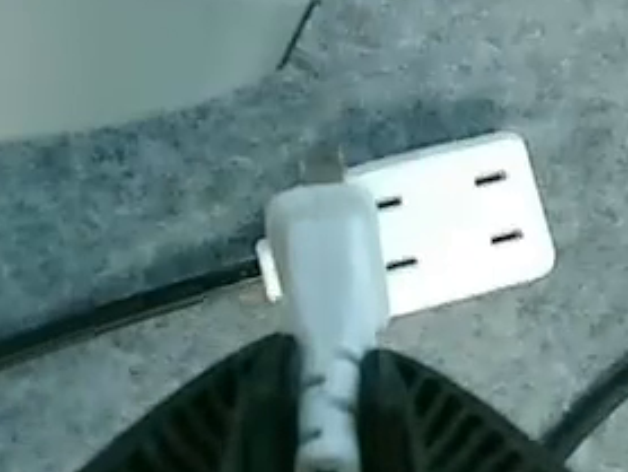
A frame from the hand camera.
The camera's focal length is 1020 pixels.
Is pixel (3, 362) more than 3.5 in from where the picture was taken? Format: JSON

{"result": true}

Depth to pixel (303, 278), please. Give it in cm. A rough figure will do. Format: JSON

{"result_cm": 14}

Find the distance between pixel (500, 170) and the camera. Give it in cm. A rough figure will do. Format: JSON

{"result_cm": 20}

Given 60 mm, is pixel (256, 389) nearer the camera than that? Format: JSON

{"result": false}

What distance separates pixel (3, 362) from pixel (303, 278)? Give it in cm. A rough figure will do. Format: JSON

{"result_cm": 8}

